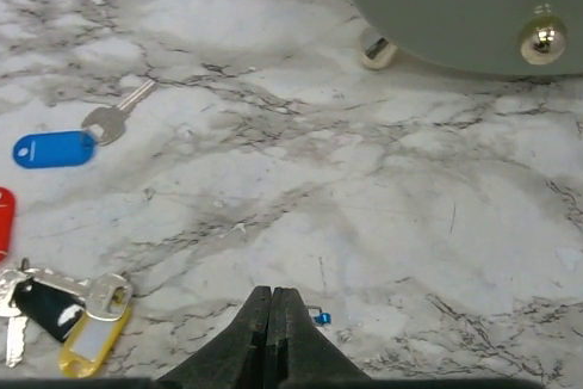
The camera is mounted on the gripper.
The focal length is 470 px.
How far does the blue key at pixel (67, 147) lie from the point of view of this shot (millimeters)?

Maybe 277 mm.

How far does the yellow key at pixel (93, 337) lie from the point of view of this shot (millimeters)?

Maybe 243 mm.

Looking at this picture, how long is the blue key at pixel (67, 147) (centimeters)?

Around 4.9 cm, longest side.

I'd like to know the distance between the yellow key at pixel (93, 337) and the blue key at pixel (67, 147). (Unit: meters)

Roughly 0.115 m in a straight line.

